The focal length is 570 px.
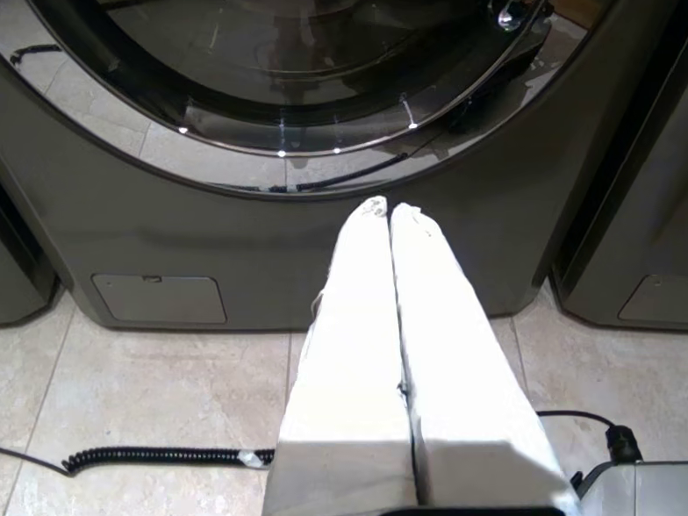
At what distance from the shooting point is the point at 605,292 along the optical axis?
2.611ft

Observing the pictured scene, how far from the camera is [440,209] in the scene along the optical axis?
0.654 m

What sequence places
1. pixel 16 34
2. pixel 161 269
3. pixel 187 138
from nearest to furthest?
pixel 16 34 < pixel 187 138 < pixel 161 269

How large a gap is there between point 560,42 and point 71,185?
49.6 centimetres

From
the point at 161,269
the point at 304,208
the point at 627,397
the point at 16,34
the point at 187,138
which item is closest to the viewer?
the point at 16,34

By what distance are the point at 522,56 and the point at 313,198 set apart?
0.246 meters

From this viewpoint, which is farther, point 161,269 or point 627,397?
point 627,397

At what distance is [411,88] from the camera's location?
534mm

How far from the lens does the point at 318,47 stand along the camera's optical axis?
49.9 cm

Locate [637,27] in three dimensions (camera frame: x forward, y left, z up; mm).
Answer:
(505, -256, 201)

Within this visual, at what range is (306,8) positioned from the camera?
470mm

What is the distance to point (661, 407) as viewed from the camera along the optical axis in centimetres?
78.8

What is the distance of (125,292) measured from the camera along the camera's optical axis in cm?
75.6

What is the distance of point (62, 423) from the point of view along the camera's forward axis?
756 millimetres

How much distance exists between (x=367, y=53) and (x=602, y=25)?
20.2 cm

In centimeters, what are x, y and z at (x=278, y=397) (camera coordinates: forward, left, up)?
(79.5, 9.1, -19.3)

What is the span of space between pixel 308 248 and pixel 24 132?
12.61 inches

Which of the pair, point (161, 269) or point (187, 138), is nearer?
point (187, 138)

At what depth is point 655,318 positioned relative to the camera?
0.823 meters

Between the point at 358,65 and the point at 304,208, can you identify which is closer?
the point at 358,65

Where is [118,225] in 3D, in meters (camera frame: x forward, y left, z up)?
(0.650, 0.256, 0.038)

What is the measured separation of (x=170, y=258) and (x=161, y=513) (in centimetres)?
31.1

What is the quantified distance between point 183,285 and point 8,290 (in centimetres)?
25.9
